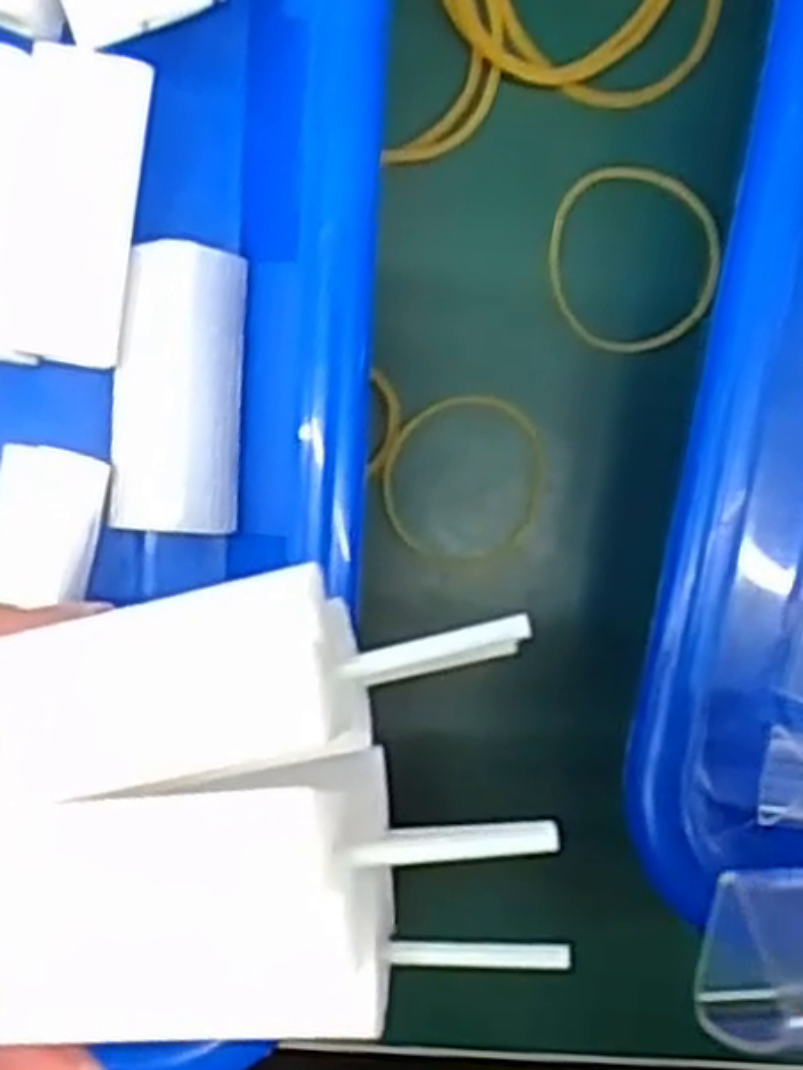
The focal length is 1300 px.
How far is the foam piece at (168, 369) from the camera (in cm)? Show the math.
Endpoints: (183, 239), (170, 533)
Physical size ~ 4.7 cm
Size in pixels = sqrt((183 - 170)**2 + (533 - 239)**2) = 294 px
Depth = focal length * physical size / size in pixels = 1300 * 4.7 / 294 = 20.8 cm
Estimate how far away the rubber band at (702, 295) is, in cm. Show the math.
Endpoints: (634, 165), (634, 355)
Physical size ~ 3.4 cm
Size in pixels = 355 - 165 = 190 px
Depth = focal length * physical size / size in pixels = 1300 * 3.4 / 190 = 23.3 cm
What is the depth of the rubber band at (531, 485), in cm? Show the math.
Endpoints: (375, 477), (547, 477)
Physical size ~ 3.1 cm
Size in pixels = 547 - 375 = 172 px
Depth = focal length * physical size / size in pixels = 1300 * 3.1 / 172 = 23.4 cm
